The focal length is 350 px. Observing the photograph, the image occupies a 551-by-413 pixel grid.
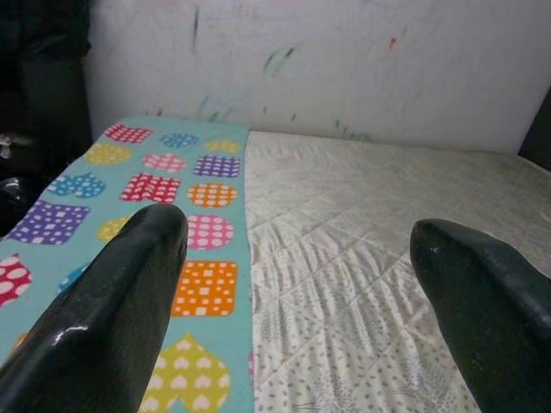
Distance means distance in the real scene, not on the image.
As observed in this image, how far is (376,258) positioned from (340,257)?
0.081m

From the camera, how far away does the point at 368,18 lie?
128.0 centimetres

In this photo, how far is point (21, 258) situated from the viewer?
2.050 ft

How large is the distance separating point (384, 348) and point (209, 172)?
0.662m

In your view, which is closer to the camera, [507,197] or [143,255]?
[143,255]

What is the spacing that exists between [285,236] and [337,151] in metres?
0.627

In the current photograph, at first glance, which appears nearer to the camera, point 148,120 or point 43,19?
point 43,19

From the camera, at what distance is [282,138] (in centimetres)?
135.8

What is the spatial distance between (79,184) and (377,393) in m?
0.781

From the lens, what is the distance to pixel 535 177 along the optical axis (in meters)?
1.362

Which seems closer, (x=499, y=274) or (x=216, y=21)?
(x=499, y=274)

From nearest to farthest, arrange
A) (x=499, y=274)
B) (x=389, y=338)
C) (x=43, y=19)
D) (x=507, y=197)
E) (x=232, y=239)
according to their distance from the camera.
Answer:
(x=499, y=274) → (x=389, y=338) → (x=232, y=239) → (x=43, y=19) → (x=507, y=197)

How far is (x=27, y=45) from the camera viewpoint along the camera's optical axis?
88.3 centimetres

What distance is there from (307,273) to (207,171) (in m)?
0.471

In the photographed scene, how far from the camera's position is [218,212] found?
0.838m

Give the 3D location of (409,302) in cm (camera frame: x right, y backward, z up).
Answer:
(24.1, -65.2, -17.8)

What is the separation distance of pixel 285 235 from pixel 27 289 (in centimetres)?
48.2

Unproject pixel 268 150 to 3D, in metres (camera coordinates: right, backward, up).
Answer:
(-0.037, -1.235, 0.197)

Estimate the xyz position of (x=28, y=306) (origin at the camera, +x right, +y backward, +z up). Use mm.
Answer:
(-381, -537, -153)

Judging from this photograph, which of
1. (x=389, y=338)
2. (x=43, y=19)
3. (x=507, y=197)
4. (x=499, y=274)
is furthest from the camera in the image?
(x=507, y=197)

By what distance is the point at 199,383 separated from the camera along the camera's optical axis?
46.3cm

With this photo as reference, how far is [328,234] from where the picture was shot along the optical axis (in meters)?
0.819

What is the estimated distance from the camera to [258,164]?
111.0cm
